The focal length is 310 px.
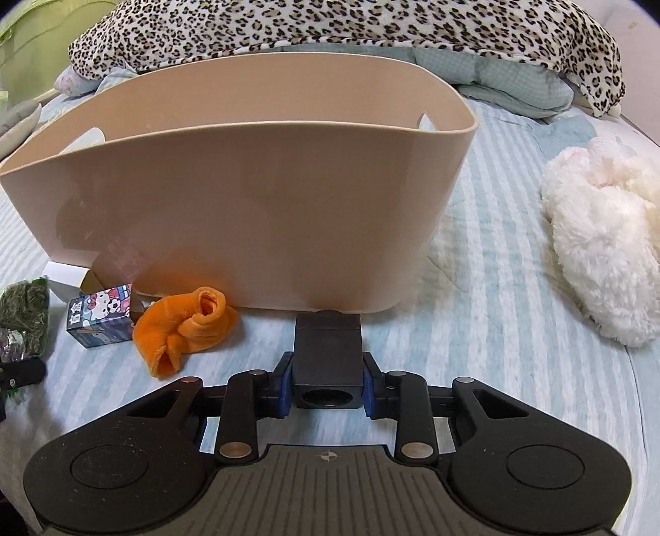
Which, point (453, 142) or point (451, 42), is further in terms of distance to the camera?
point (451, 42)

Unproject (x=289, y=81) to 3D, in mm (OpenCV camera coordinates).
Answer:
(-35, -181, 222)

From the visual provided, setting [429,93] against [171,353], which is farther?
[429,93]

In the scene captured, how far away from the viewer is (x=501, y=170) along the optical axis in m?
0.302

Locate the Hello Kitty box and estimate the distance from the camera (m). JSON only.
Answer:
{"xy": [103, 319], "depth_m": 0.139}

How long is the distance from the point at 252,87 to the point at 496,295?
26.3 centimetres

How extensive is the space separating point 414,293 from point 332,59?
20.2 cm

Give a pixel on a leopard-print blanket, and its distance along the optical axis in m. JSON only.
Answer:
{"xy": [330, 29], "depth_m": 0.452}

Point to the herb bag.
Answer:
[22,322]

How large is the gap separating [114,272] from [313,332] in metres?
0.123

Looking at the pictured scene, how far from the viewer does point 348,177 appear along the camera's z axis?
3.77 inches

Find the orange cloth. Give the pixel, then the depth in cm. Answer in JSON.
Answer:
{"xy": [185, 325], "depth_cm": 14.1}

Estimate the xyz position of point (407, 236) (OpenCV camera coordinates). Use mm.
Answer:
(32, -22, 122)

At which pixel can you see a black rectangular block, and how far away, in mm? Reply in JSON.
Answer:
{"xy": [327, 351], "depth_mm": 121}

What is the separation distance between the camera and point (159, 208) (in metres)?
0.108

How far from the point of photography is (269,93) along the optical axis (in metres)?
0.231

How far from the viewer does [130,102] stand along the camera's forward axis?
0.213 metres

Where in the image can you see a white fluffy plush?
(606, 247)

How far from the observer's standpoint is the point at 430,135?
0.272 feet

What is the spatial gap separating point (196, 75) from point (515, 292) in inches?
12.77

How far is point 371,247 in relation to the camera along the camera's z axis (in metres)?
0.123

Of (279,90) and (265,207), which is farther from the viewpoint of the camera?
(279,90)

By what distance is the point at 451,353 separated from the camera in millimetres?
162
